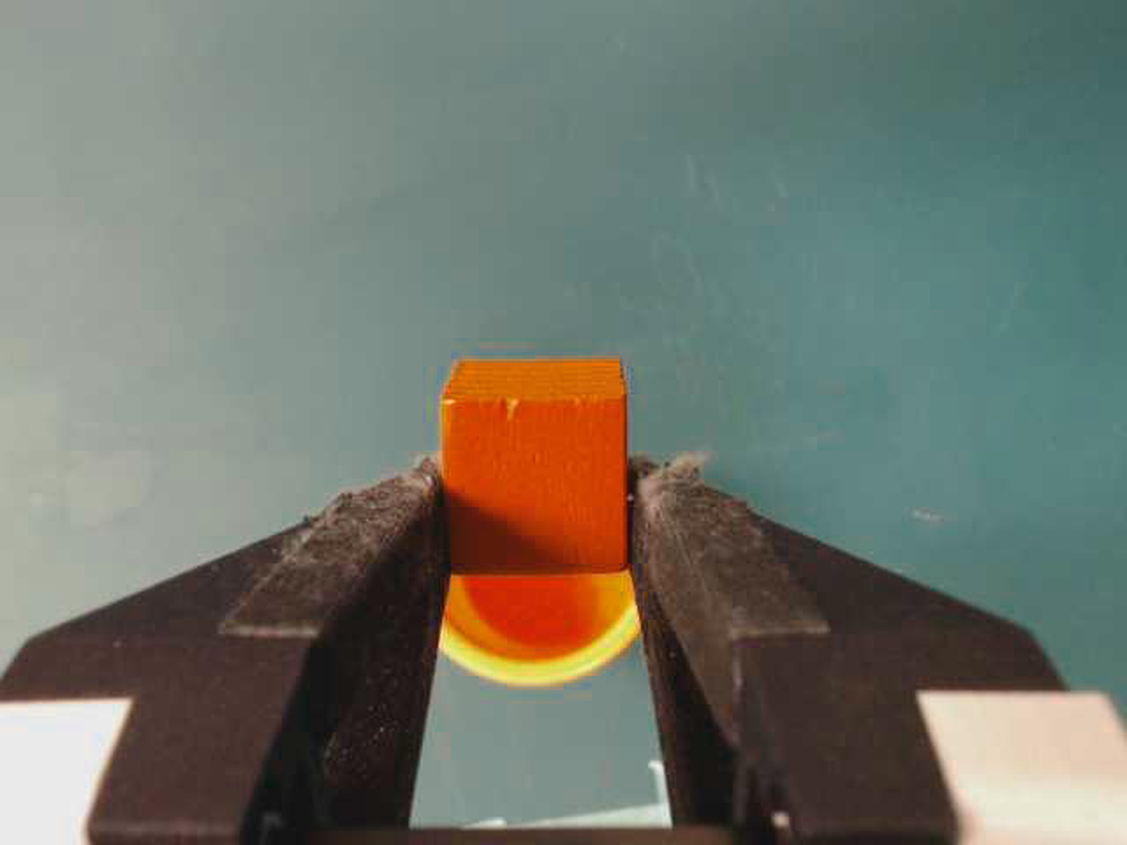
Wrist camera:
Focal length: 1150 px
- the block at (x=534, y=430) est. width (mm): 24
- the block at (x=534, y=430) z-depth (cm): 14.8
